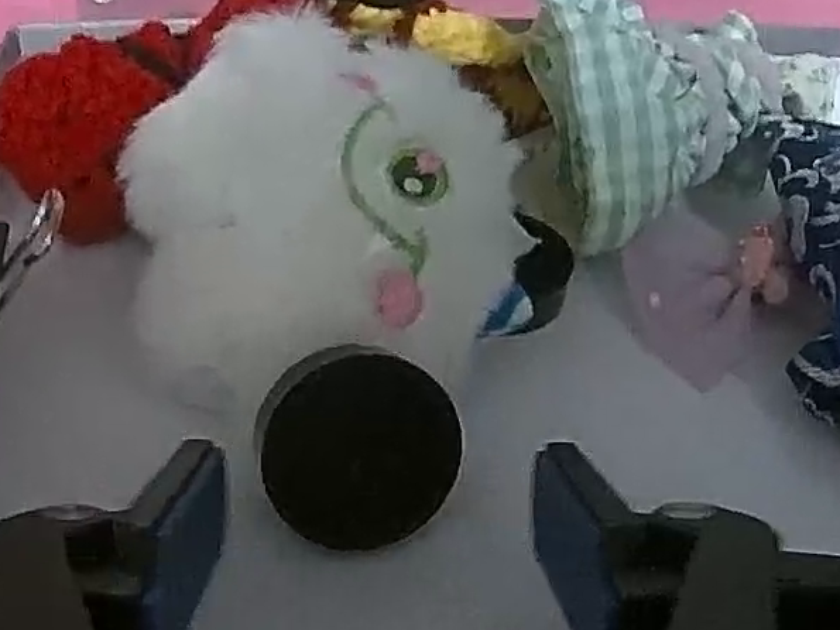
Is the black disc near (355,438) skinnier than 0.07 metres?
Yes
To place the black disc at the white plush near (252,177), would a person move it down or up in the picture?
up
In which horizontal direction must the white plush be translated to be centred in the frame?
right
